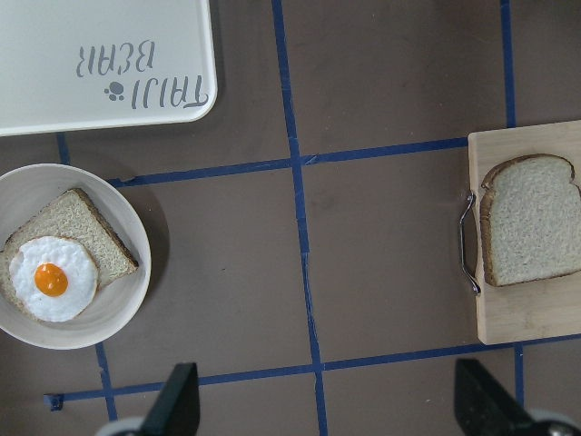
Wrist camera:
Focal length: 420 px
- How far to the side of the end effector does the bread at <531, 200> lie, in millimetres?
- 238 millimetres to the right to line up with the bread at <531, 200>.
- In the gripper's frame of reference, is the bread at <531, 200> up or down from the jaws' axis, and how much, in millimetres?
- The up/down offset of the bread at <531, 200> from the tool axis, in gripper coordinates, is 45 millimetres up.
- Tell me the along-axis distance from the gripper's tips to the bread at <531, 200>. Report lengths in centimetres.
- Approx. 29.0 centimetres.
